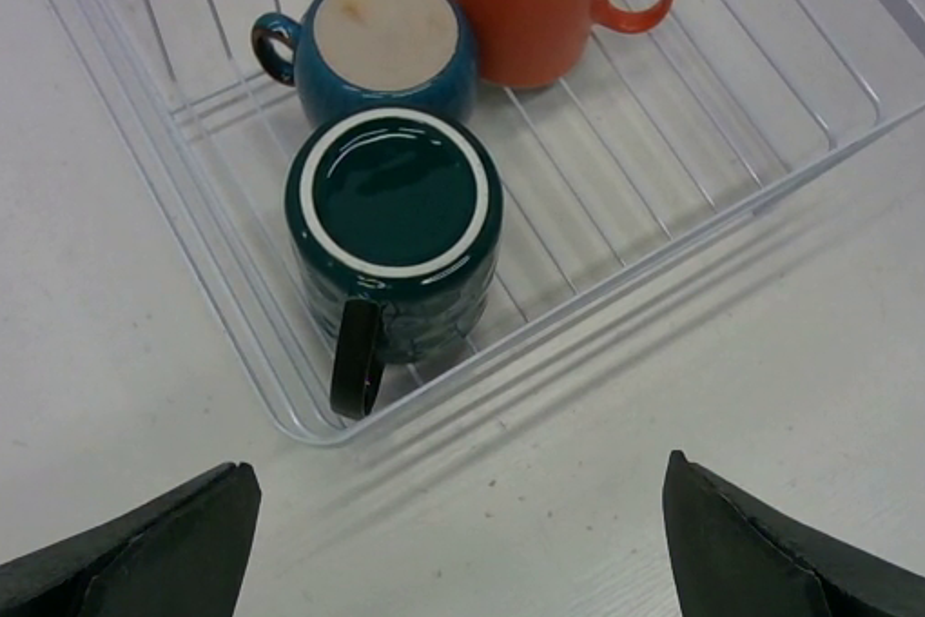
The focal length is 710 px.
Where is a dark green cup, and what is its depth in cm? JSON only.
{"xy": [394, 189], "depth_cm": 26.3}
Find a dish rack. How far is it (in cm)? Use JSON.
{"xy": [789, 55], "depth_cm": 41.7}
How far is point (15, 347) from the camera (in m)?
0.348
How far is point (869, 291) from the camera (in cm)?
38.5
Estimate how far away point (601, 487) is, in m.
0.351
